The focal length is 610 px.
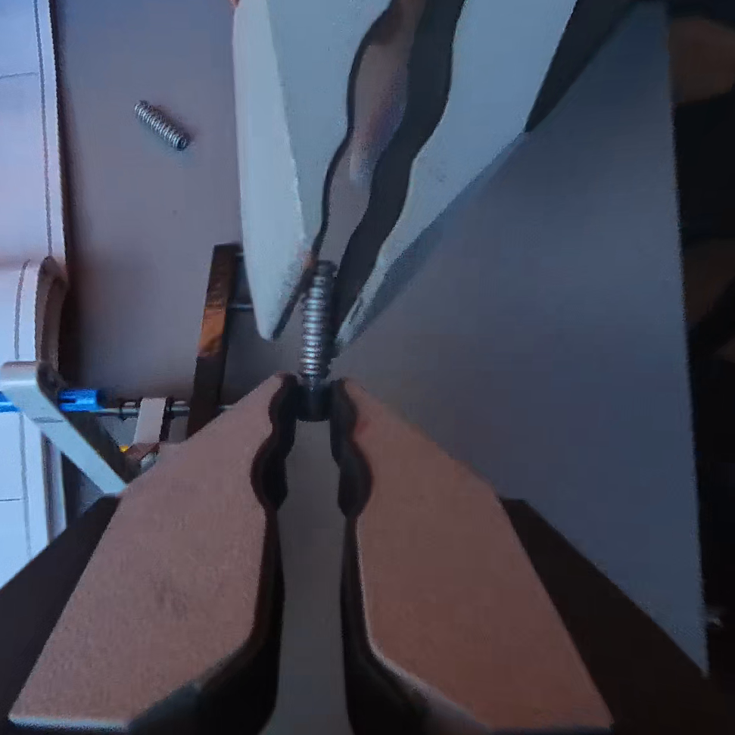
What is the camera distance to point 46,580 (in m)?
0.074

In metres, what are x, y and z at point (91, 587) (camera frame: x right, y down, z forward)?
(-0.036, 0.029, 0.074)

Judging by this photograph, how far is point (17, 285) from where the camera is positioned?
0.184 meters

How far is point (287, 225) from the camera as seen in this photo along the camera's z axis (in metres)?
0.129

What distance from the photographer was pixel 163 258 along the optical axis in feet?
0.741

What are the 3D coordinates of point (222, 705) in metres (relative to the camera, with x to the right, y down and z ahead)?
(-0.017, 0.038, 0.064)

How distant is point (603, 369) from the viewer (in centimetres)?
22.6

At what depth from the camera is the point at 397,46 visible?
269mm

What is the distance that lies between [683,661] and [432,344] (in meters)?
0.159

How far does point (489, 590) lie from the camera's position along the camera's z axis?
0.078 metres

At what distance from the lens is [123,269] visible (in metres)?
0.222

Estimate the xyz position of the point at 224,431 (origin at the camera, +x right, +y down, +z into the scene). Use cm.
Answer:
(-2.7, 1.2, 10.9)

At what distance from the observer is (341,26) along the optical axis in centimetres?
12.4
